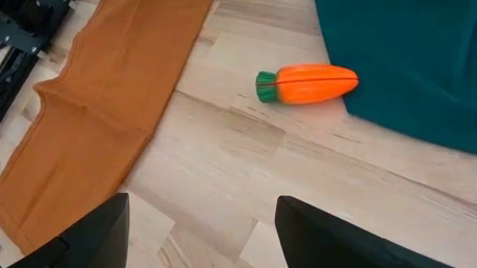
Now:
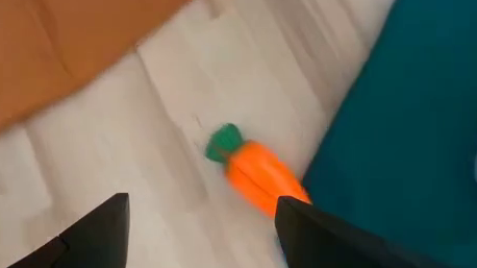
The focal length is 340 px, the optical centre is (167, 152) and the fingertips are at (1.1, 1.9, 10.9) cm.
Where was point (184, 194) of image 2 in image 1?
[264, 140]
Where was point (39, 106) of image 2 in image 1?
[130, 166]
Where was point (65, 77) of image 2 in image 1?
[139, 135]
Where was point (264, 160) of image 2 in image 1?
[297, 67]
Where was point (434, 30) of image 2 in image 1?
out of view
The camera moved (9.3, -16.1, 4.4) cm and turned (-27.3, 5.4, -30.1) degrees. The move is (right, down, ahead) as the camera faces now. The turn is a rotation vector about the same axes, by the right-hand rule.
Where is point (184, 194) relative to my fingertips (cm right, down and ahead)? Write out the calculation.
Match in image 1: (264, 140)
Lens distortion: small
With the camera's turn undone = (264, 140) rotated by (27.3, -5.4, 30.1) degrees = (276, 22)
Disparity in y = 22 - 194 = -172 px
Pixels from centre = 22 - 152 = -130 px
Depth = (focal length * move down - pixels from centre * move ahead) / disparity = (340 * (-16.1) - (-130) * 4.4) / (-172) = (-5474 - (-572)) / (-172) = -4902 / (-172) = 28.5 cm
Right of the camera = (x - centre x) * depth / focal length = (184 - 167) * 28.5 / 340 = 1.4 cm
Down from the camera = (y - centre y) * depth / focal length = (194 - 152) * 28.5 / 340 = 3.5 cm
From the fingertips = (right, down, depth) - fingertips = (1.4, 3.5, 28.5) - (1.1, 1.9, 10.9) = (0.3, 1.6, 17.6) cm
Between the fingers? no
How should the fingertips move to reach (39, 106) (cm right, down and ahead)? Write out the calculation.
Match in image 1: (130, 166)
Lens distortion: small
With the camera's turn undone = (130, 166) rotated by (27.3, -5.4, 30.1) degrees = (136, -33)
Disparity in y = -33 - 106 = -139 px
Pixels from centre = -33 - 152 = -185 px
Depth = (focal length * move down - pixels from centre * move ahead) / disparity = (340 * (-16.1) - (-185) * 4.4) / (-139) = (-5474 - (-814)) / (-139) = -4660 / (-139) = 33.5 cm
Right of the camera = (x - centre x) * depth / focal length = (39 - 167) * 33.5 / 340 = -12.6 cm
Down from the camera = (y - centre y) * depth / focal length = (106 - 152) * 33.5 / 340 = -4.5 cm
From the fingertips = (right, down, depth) - fingertips = (-12.6, -4.5, 33.5) - (1.1, 1.9, 10.9) = (-13.7, -6.4, 22.6) cm
Between the fingers? no
